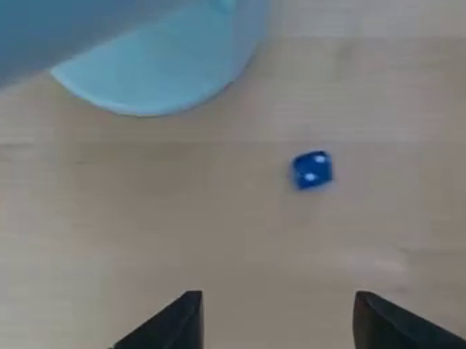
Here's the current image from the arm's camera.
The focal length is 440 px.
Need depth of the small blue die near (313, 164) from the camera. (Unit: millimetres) 185 mm
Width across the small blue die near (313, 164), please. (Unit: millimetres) 16 mm
